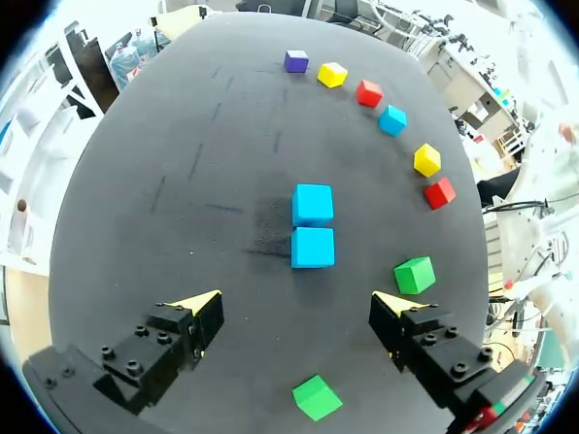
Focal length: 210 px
depth to the spot at column 287, row 188 = 20.4 cm
distance from camera to the spot at column 139, row 208 = 17.3 cm
the spot at column 282, row 48 depth (from camera) = 29.9 cm
